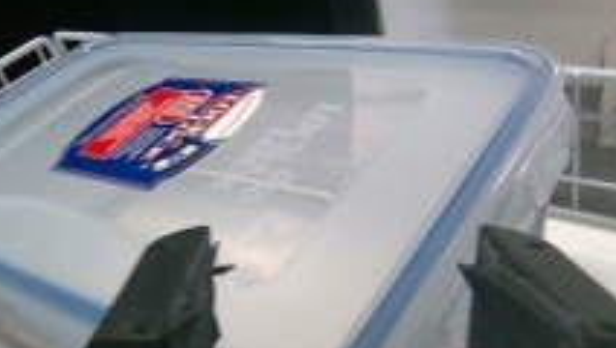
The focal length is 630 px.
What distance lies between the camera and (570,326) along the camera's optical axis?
7.9 cm

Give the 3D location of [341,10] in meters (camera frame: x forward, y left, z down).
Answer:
(1.448, -0.073, -0.360)

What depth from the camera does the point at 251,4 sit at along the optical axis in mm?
1463

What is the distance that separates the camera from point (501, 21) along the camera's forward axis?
1728 mm

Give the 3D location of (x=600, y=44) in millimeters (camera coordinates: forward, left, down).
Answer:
(1604, -714, -313)

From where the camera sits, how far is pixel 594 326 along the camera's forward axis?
0.08m

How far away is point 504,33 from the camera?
1745 millimetres

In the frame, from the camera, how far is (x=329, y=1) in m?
1.38

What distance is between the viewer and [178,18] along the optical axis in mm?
1466

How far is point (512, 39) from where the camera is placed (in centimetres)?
173.4

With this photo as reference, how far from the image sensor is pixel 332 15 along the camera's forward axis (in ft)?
4.57

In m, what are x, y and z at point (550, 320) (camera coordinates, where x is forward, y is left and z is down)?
(0.083, -0.032, 0.020)
